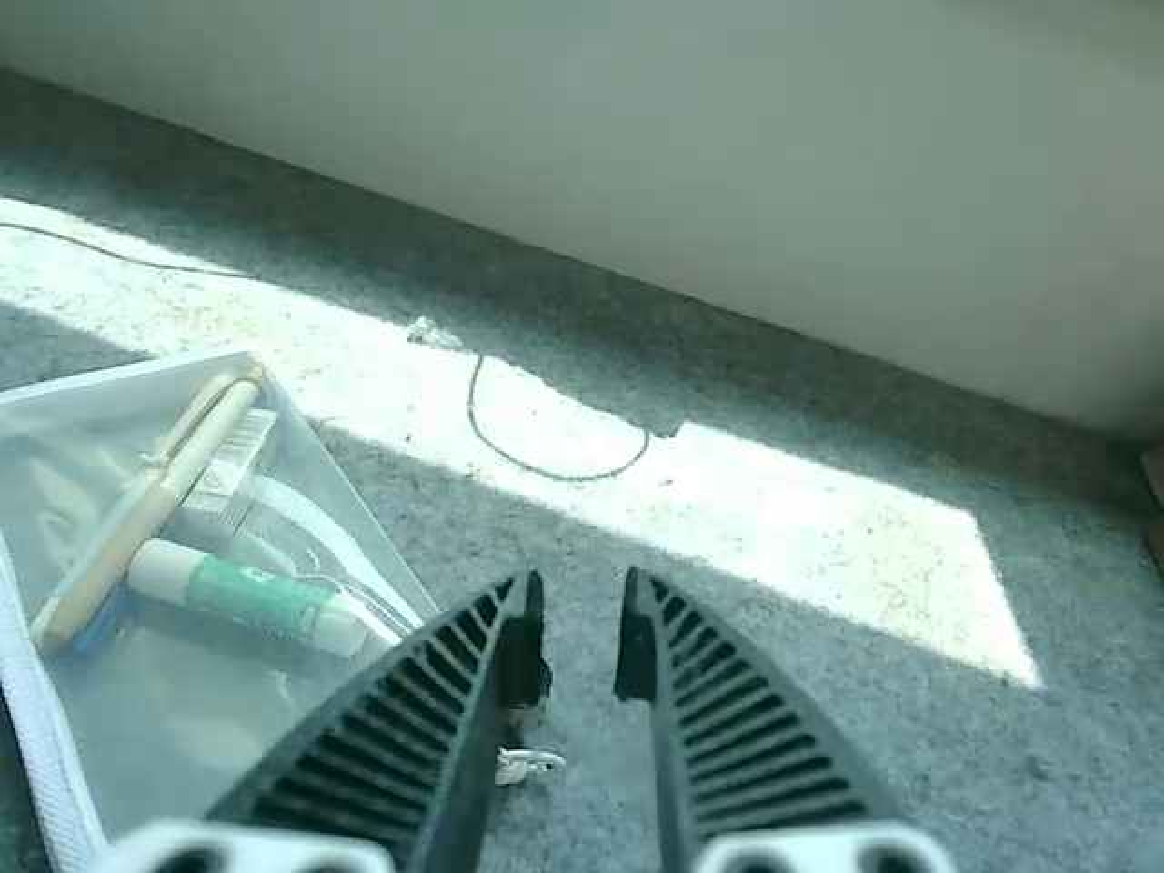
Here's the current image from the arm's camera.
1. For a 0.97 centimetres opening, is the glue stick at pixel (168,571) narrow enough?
no
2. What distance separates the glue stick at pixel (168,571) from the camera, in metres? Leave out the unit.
0.304
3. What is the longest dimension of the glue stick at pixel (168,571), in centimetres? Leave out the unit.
9.1
